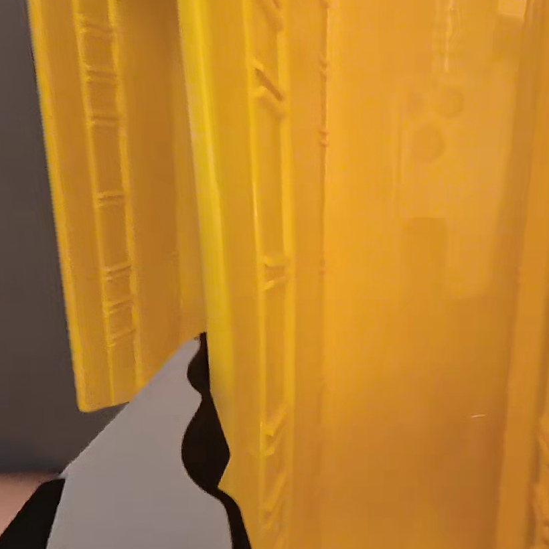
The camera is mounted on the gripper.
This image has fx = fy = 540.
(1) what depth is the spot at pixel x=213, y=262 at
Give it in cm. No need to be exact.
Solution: around 13 centimetres
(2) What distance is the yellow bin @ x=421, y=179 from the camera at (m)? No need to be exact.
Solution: around 0.20 metres
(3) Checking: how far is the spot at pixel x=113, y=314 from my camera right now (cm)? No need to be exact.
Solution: around 41 centimetres
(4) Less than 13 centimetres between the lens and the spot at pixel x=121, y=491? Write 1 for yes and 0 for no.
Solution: 1
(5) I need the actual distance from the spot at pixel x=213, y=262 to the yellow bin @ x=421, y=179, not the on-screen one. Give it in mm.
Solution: around 101 millimetres
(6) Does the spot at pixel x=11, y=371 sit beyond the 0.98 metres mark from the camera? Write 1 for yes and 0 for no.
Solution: 0
